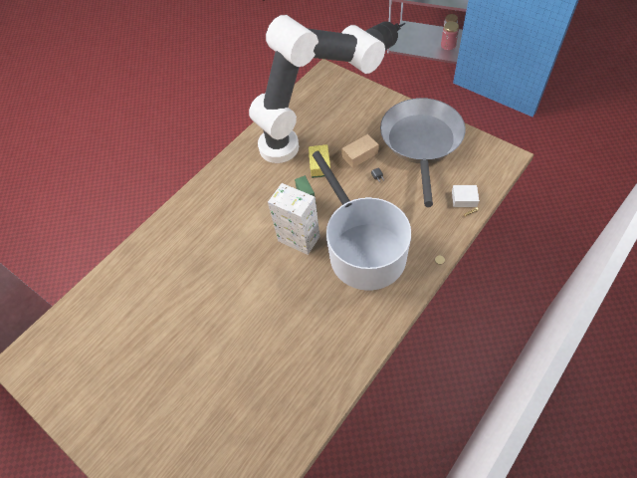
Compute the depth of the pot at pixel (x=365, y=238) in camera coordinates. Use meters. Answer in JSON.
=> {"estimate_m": 1.35}
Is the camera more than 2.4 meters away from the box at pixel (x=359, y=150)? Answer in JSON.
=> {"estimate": false}
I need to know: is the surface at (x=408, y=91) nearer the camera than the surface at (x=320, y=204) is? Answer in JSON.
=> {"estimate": false}
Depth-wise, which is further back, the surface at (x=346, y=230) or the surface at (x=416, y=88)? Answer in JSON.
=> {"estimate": "surface at (x=416, y=88)"}
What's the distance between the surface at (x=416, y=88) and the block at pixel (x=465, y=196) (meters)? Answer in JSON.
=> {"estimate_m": 1.45}
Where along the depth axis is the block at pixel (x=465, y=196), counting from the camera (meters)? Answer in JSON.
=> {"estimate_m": 1.36}
